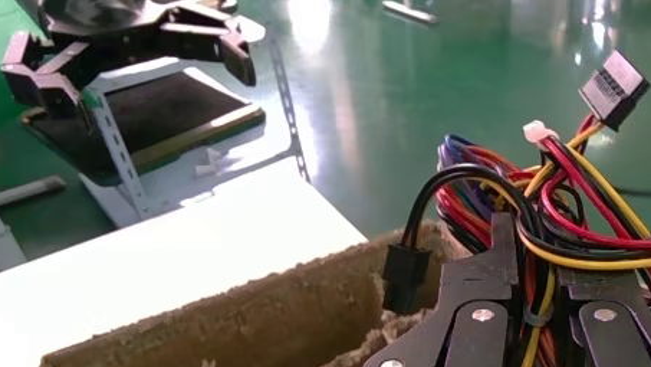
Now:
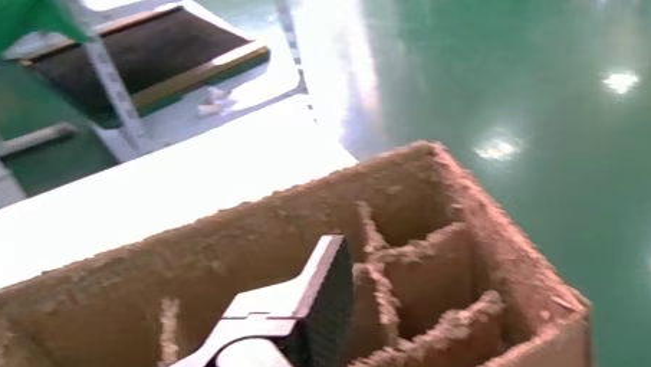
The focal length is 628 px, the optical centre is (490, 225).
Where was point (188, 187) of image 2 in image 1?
[195, 249]
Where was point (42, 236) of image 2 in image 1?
[54, 295]
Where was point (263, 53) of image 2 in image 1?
[259, 116]
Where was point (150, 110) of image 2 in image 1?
[147, 169]
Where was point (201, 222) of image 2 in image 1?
[234, 291]
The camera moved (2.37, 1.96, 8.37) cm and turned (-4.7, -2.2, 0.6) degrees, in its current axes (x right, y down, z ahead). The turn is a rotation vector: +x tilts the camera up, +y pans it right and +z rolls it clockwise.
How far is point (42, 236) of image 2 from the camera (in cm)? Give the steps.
Same point in image 1: (54, 295)
Lens distortion: small
Corrected for the turn = (54, 295) rotated by (4.7, 2.2, -0.6) degrees = (92, 246)
Disparity in x = 92 - 42 = 50 px
Pixels from centre = 92 - 490 = -398 px
Depth = (focal length * move right - pixels from centre * move ahead) / disparity = (628 * 2.37 - (-398) * 8.37) / 50 = (1488.36 - (-3331.26)) / 50 = 4819.62 / 50 = 96.4 cm
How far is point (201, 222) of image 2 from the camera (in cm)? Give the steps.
Same point in image 1: (234, 291)
Lens distortion: small
Corrected for the turn = (234, 291) rotated by (4.7, 2.2, -0.6) degrees = (263, 241)
Disparity in x = 263 - 201 = 62 px
Pixels from centre = 263 - 490 = -227 px
Depth = (focal length * move right - pixels from centre * move ahead) / disparity = (628 * 2.37 - (-227) * 8.37) / 62 = (1488.36 - (-1899.99)) / 62 = 3388.35 / 62 = 54.7 cm
